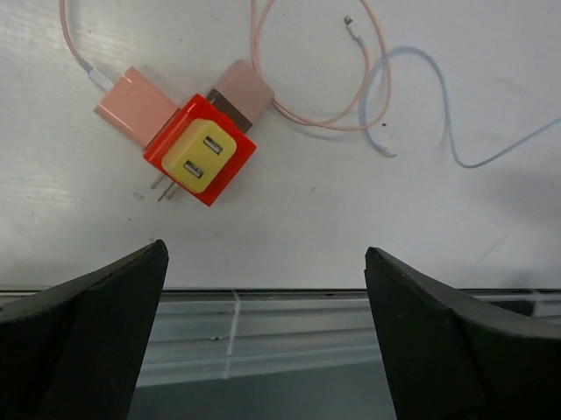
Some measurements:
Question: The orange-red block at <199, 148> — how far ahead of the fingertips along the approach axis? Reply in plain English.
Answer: I'd say 7.1 cm.

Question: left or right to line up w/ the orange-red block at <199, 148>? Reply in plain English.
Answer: Left for the orange-red block at <199, 148>.

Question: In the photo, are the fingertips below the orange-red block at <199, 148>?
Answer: Yes.

